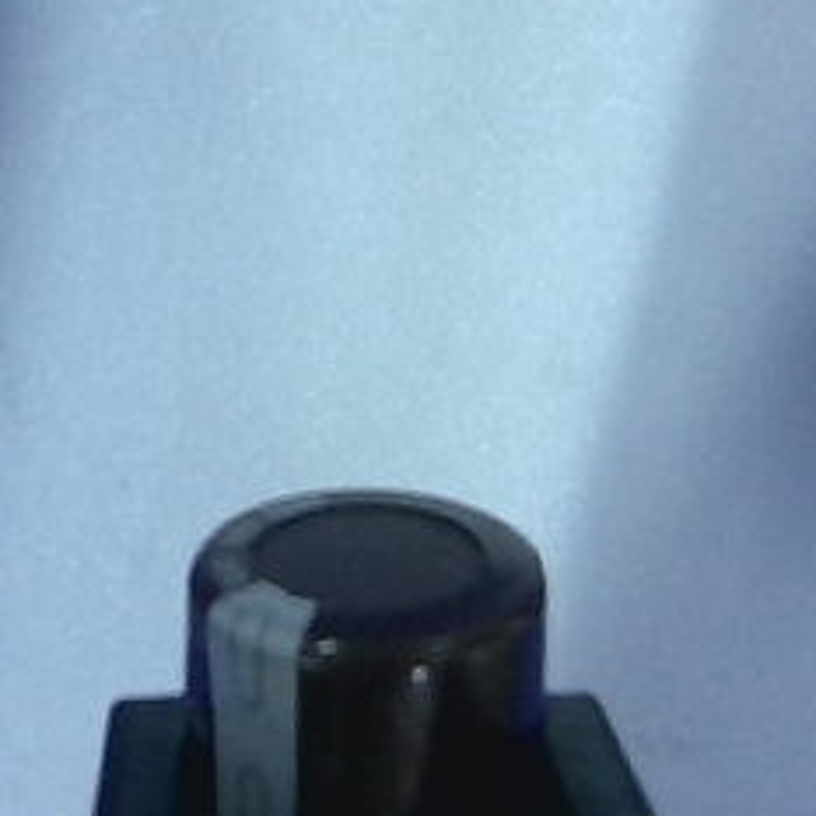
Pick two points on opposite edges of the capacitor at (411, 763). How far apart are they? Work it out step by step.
Physical size ≈ 2.9 cm
Edges: (204, 763), (537, 763)
Size in pixels = 537 − 204 = 333 px
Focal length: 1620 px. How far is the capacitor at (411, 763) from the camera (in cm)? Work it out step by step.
Distance from the camera = focal length × physical size ÷ size in pixels = 1620 × 2.9 ÷ 333 = 14.1 cm
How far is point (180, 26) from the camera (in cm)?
26.3
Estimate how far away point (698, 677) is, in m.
0.28
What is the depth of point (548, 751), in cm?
14.2
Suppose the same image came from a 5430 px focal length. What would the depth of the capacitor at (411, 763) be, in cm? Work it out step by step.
Distance from the camera = focal length × physical size ÷ size in pixels = 5430 × 2.9 ÷ 333 = 47.3 cm
